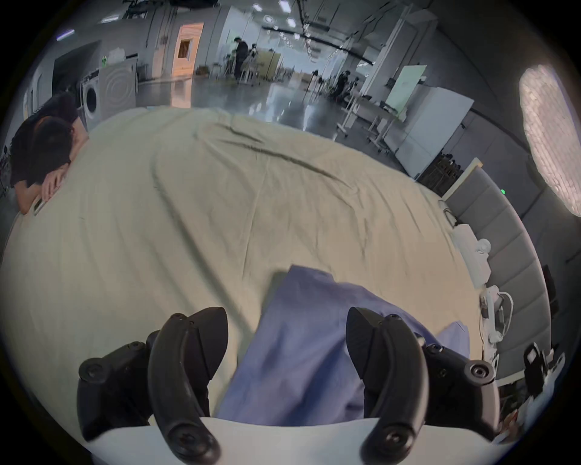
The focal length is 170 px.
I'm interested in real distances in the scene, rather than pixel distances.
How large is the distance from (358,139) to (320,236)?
10.382 feet

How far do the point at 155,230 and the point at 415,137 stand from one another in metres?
3.621

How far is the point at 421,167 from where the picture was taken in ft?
6.850

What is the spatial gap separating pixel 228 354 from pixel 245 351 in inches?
0.78

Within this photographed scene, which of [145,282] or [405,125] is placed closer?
[145,282]

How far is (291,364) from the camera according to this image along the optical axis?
156 millimetres

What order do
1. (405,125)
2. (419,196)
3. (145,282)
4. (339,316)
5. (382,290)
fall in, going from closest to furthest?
(145,282), (339,316), (382,290), (419,196), (405,125)

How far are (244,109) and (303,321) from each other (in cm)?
283.3

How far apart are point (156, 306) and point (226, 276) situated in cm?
9.4

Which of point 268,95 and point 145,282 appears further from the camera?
point 268,95

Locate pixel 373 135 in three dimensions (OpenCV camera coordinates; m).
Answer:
(2.017, -2.370, 3.439)

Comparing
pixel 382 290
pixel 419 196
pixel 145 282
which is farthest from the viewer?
pixel 419 196

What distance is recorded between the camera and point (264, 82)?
13.399 ft

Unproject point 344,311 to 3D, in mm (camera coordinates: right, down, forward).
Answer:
(73, 106, 208)

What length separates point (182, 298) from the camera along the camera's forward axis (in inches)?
6.37

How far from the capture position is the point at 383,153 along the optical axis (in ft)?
9.065

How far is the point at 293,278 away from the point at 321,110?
4473mm

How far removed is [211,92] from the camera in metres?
2.502

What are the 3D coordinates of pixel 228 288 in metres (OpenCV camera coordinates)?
(-0.074, 0.065, 0.188)

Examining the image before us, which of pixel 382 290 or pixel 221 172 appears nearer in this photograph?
pixel 382 290

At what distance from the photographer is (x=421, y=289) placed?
0.958 feet

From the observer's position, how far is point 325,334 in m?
0.186

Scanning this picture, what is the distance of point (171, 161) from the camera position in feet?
0.936
